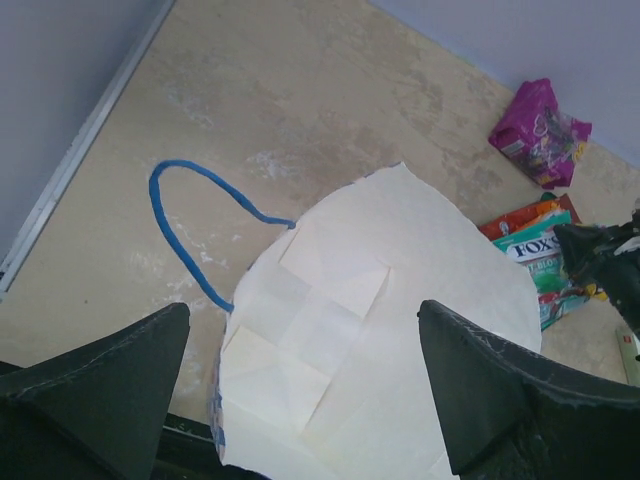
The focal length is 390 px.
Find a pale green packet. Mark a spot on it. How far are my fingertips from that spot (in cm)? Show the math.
Where the fingertips would meet: pixel (303, 309), depth ≈ 14.8 cm
Pale green packet: pixel (534, 247), depth ≈ 58.7 cm
Forward = object depth - fingertip depth = 58.7 - 14.8 = 43.9 cm
Right of the fingertips ≈ 32.6 cm
Down from the fingertips ≈ -1.9 cm
Distance = √(forward² + right² + down²) = √(43.9² + 32.6² + (-1.9)²) = 54.7 cm
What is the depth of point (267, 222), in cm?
55.0
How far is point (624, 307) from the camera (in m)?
0.45
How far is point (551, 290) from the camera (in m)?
0.58
